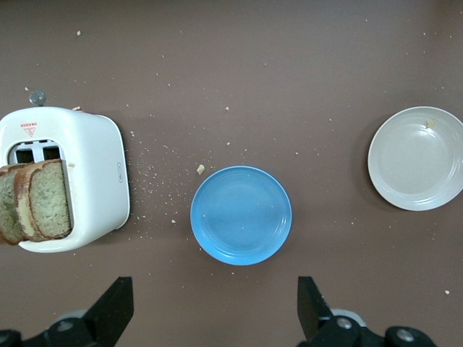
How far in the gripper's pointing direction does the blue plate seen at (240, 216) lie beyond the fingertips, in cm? About 39.7 cm.
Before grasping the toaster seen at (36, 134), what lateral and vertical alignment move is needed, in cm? 27.9 cm left, 10.3 cm up.
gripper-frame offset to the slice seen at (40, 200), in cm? 24.7 cm left, 1.2 cm up, 20.7 cm forward.
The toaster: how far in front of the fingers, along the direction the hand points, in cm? About 25.2 cm.
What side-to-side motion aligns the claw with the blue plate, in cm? 2.3 cm right.
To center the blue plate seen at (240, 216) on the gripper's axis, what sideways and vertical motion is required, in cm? 2.3 cm right, 5.3 cm down.
